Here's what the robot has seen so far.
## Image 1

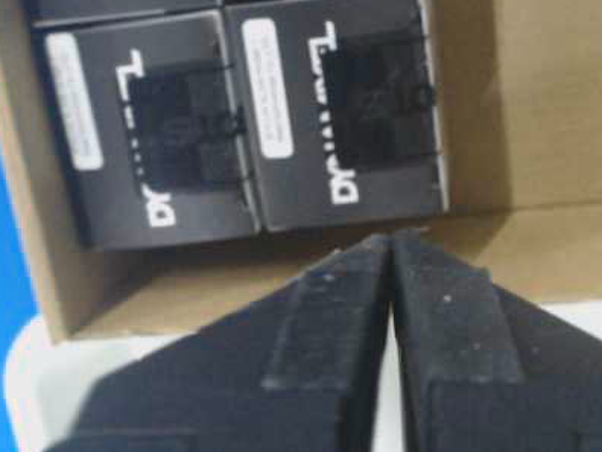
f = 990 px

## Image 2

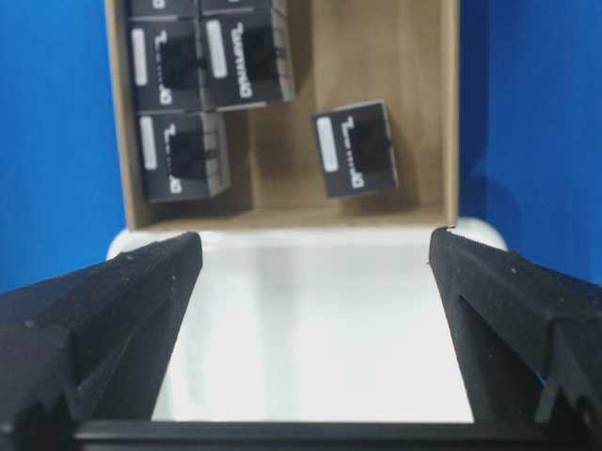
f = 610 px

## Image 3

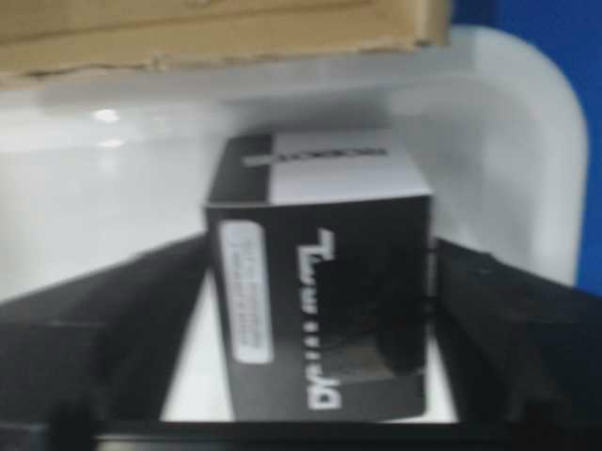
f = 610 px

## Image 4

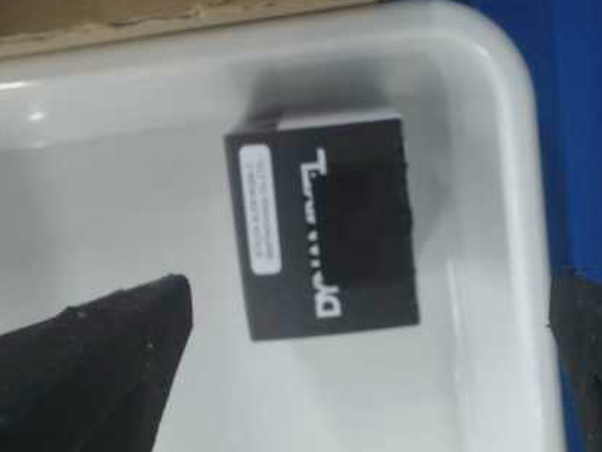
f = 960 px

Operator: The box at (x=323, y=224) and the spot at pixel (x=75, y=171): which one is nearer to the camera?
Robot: the box at (x=323, y=224)
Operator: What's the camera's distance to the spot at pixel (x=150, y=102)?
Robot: 30.0 cm
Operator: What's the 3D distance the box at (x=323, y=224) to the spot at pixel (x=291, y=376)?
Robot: 8.3 cm
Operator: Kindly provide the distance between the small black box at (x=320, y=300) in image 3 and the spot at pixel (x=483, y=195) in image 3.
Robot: 6.6 cm
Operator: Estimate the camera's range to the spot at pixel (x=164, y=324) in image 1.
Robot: 27.0 cm
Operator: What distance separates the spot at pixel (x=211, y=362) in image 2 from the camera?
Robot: 50.8 cm
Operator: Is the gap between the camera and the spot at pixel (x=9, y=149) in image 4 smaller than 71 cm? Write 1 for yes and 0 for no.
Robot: 1
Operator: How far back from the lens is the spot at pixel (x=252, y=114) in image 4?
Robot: 31.0 cm
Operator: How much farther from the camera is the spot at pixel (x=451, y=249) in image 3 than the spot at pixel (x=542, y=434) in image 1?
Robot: 5.1 cm
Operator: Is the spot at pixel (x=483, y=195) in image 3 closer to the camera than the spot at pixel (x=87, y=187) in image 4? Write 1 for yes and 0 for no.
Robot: 1
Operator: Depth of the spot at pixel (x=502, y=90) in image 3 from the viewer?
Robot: 13.5 cm
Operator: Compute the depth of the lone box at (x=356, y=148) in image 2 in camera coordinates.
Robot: 40.4 cm
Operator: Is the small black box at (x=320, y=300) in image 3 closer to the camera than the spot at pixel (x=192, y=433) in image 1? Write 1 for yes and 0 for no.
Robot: 0
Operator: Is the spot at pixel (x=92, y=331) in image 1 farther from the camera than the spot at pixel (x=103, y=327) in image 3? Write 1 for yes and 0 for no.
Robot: 1
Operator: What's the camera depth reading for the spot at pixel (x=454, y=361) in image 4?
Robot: 32.4 cm
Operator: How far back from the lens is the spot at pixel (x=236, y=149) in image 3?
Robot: 16.4 cm
